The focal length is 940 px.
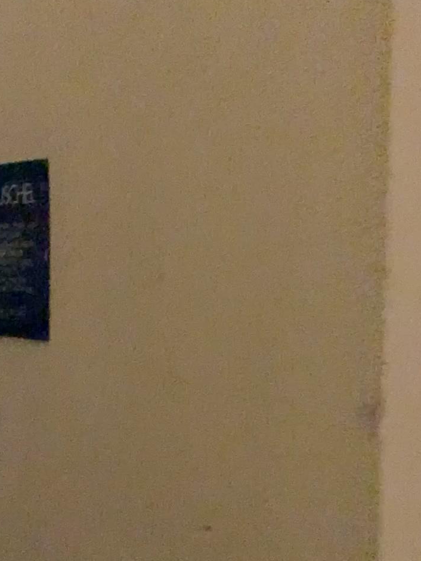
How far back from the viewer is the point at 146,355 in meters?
1.29

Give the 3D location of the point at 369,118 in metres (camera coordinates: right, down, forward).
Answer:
(0.17, -0.17, 1.01)

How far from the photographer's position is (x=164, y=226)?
1259mm

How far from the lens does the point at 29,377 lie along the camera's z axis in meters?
1.50

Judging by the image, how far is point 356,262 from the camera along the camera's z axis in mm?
1021

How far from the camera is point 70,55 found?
141 cm

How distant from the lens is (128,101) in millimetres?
1312

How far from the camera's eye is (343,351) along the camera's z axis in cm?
103

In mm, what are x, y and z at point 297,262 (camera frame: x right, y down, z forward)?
(100, -21, 1083)

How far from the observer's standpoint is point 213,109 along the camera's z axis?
1.19 meters

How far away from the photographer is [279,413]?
110 cm

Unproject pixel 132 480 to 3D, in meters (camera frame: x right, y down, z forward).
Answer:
(-0.11, 0.28, 1.31)
